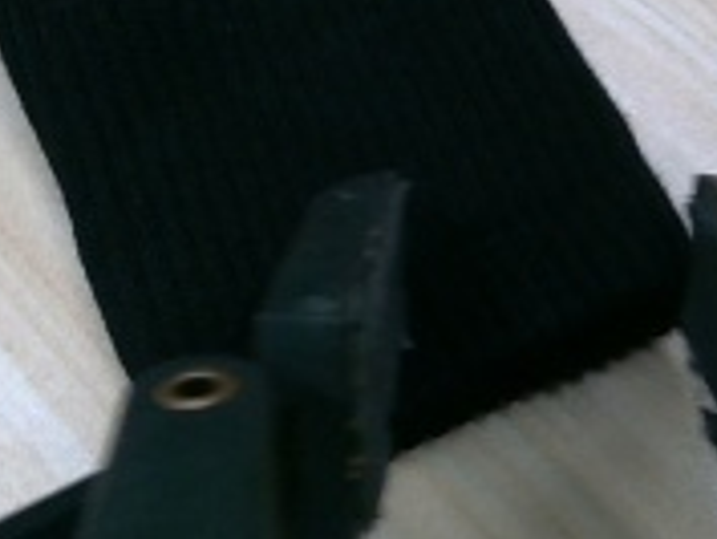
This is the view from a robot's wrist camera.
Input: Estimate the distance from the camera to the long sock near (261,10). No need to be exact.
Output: 11 centimeters, roughly.
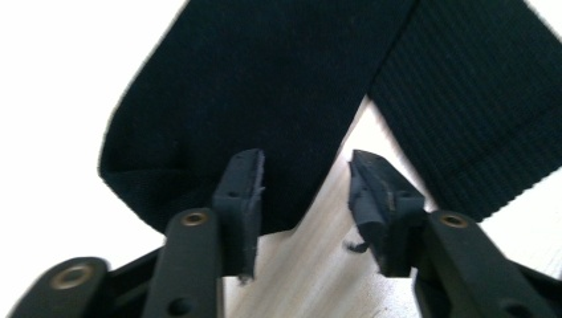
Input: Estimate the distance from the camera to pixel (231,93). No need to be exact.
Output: 11 centimeters, roughly.
